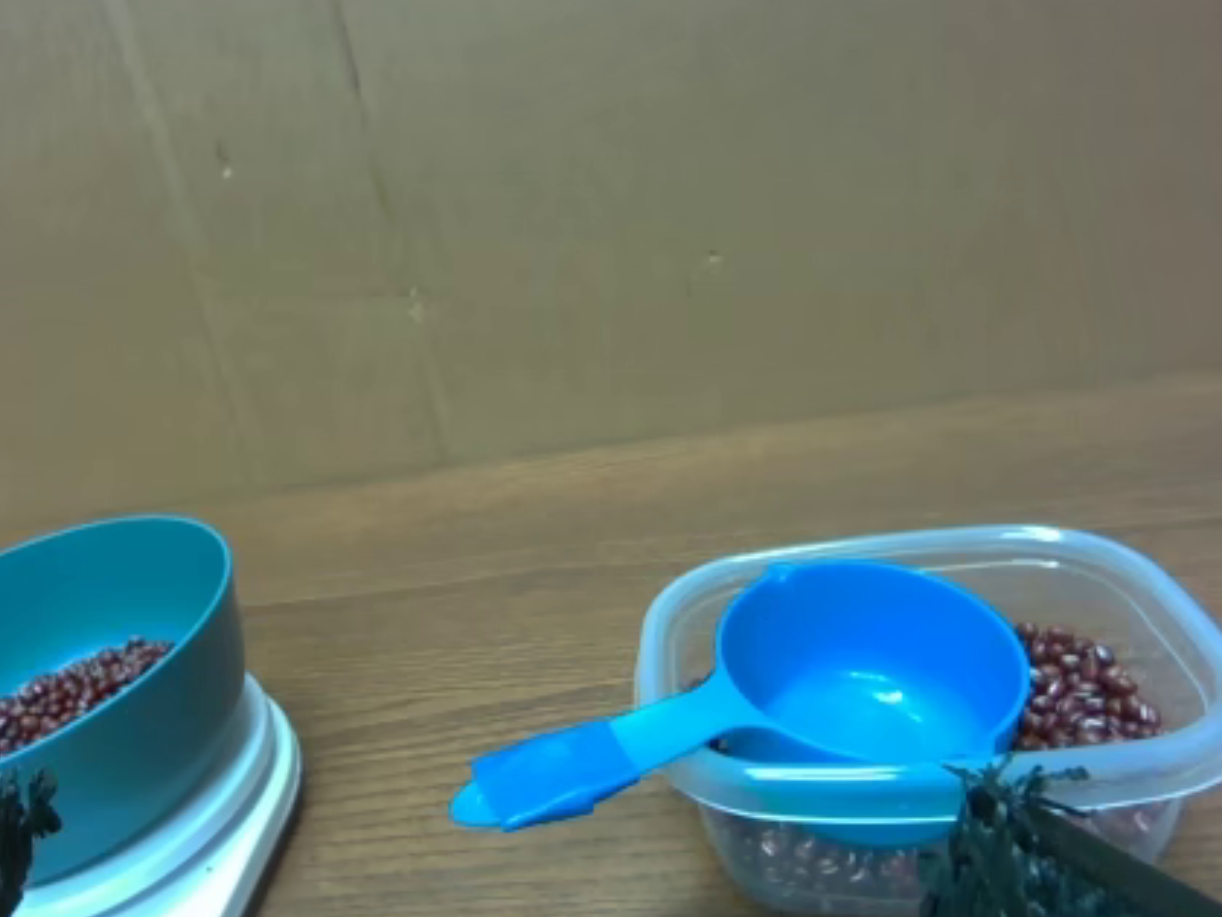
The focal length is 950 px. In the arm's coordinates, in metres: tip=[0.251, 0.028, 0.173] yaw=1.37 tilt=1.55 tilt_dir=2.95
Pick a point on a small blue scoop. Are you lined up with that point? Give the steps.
Small blue scoop: at (871, 671)
Where the gripper would land, going straight down: below the image
Error right in the image ~ 0.099 m
Error up in the image ~ 0.190 m
Image right, in the arm's axes = (cos(yaw), sin(yaw)) = (cos(1.37), sin(1.37)) = (0.199, 0.980)
Image up, in the arm's axes = (-sin(yaw), cos(yaw)) = (-0.980, 0.199)
Move = error right * image right + error up * image up = 0.099 * (0.199, 0.980) + 0.190 * (-0.980, 0.199) = (-0.166, 0.135) m
Goal = tip + move = (0.251, 0.028) + (-0.166, 0.135) = (0.085, 0.163) m
Distance to move = sqrt((-0.166)**2 + 0.135**2) = 0.214 m
Lined up (within 0.02 m)? 0.214 >= 0.02, so no
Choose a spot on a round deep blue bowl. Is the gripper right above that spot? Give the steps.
Round deep blue bowl: at (129, 577)
Where the gripper would land, going straight down: below the image
Error right in the image ~ -0.190 m
Error up in the image ~ 0.289 m
Image right, in the arm's axes = (cos(yaw), sin(yaw)) = (cos(1.37), sin(1.37)) = (0.199, 0.980)
Image up, in the arm's axes = (-sin(yaw), cos(yaw)) = (-0.980, 0.199)
Move = error right * image right + error up * image up = -0.190 * (0.199, 0.980) + 0.289 * (-0.980, 0.199) = (-0.321, -0.129) m
Goal = tip + move = (0.251, 0.028) + (-0.321, -0.129) = (-0.070, -0.101) m
Distance to move = sqrt((-0.321)**2 + (-0.129)**2) = 0.346 m
Lined up (within 0.02 m)? 0.346 >= 0.02, so no
